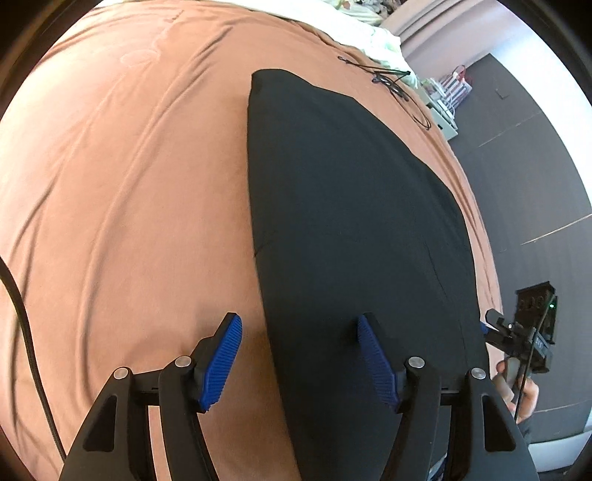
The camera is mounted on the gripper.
How much distance lies between the black garment at column 352, row 221 and the brown bed sheet at column 129, row 184, point to point? A rough figure will do. Use a full sentence.
Answer:
The distance from the black garment at column 352, row 221 to the brown bed sheet at column 129, row 184 is 152 millimetres.
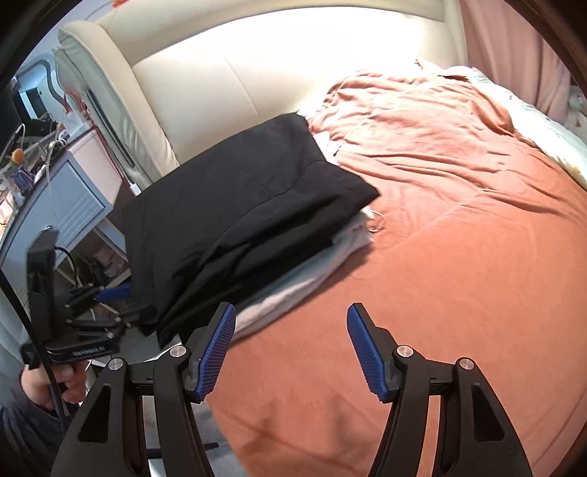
How much distance lies between point column 286, row 375 and point column 265, row 397, point to point? A rough figure will do. Use a full sentence.
Answer:
The distance from point column 286, row 375 to point column 265, row 397 is 41 millimetres.
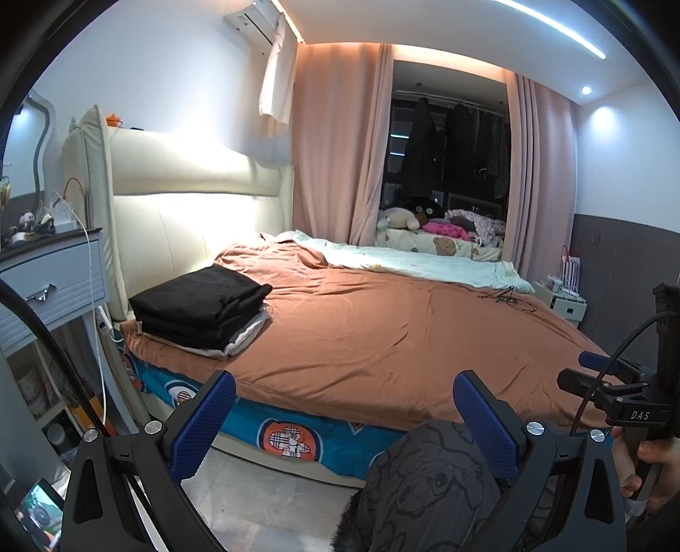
How much distance lies between point column 127, row 254 and the padded headboard at column 191, row 177, point to point? A rough figure will do. Use a full sentence.
Answer:
The distance from point column 127, row 254 to the padded headboard at column 191, row 177 is 488 millimetres.
